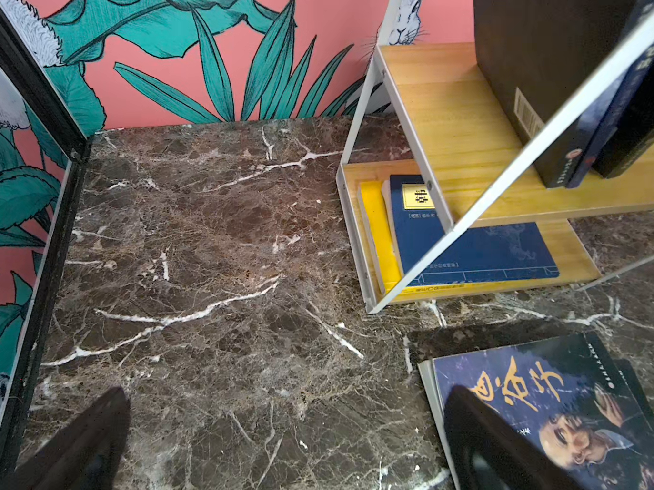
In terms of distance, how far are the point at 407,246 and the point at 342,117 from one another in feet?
0.943

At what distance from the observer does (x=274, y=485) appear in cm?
32.7

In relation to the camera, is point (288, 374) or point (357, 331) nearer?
point (288, 374)

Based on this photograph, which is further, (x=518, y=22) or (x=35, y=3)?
(x=35, y=3)

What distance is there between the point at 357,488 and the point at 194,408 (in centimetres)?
18.2

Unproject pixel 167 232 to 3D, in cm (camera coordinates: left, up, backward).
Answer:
(22.4, 1.7, -42.3)

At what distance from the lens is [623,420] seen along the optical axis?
0.389 metres

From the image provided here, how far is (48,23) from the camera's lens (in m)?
0.348

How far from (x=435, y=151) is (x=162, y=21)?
0.388 m

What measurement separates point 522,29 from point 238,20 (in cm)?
34.9

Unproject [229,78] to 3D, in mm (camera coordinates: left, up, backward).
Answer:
(156, 248, -477)

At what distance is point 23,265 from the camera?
0.382m

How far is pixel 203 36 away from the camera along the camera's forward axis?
1.364 feet

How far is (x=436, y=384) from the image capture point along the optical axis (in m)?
0.361

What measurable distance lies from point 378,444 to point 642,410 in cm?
27.9

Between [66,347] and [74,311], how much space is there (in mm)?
39

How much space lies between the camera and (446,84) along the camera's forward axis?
308 millimetres

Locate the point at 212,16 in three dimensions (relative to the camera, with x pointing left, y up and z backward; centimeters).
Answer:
(15.6, 29.0, -39.8)

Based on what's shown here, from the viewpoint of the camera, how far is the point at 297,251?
17.43 inches

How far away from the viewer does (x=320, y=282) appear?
1.402ft

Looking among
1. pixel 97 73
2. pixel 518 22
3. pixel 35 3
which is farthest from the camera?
pixel 97 73

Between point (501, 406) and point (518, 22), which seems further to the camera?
point (501, 406)

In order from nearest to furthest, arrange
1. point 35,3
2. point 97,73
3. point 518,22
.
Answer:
1. point 518,22
2. point 35,3
3. point 97,73
